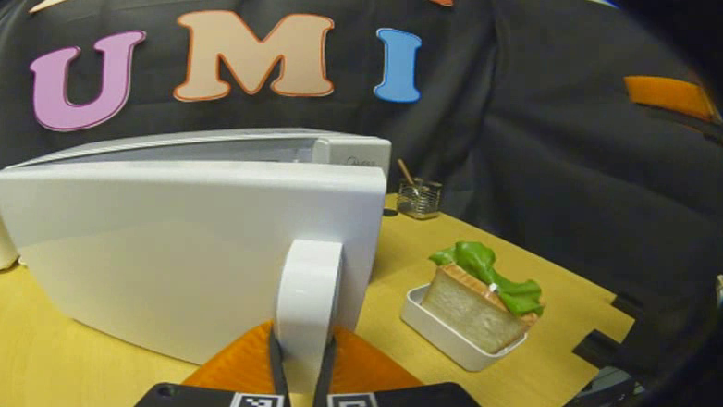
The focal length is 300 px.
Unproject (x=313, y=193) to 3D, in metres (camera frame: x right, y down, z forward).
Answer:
(-0.020, -0.005, 0.121)

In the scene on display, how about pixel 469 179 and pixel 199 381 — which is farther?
pixel 469 179

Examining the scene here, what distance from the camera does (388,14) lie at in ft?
2.06

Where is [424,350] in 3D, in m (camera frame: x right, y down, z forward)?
(0.077, 0.177, 0.281)

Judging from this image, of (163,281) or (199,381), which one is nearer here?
(199,381)

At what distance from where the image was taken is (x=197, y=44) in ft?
1.50

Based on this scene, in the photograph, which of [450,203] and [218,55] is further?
[450,203]

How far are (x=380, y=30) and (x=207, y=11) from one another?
41.5 centimetres

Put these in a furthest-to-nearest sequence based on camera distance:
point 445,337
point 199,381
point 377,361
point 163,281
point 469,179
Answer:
point 469,179 → point 445,337 → point 163,281 → point 377,361 → point 199,381

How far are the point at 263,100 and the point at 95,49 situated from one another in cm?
41.8

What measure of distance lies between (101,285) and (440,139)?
2.521ft

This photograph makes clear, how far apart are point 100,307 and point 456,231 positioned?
2.123 feet

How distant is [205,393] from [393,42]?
2.635 feet

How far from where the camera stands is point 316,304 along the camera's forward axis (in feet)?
0.35

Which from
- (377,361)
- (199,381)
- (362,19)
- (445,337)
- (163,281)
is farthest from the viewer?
(362,19)

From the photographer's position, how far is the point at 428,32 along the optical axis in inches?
25.74

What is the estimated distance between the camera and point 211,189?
11.7 cm

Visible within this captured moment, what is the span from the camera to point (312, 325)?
108 millimetres

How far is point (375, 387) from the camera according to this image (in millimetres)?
81

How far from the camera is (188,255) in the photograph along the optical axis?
13.4 centimetres

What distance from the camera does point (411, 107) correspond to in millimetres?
709

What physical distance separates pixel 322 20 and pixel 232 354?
29.08 inches

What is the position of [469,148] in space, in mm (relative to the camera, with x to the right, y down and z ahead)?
(307, -175, 782)
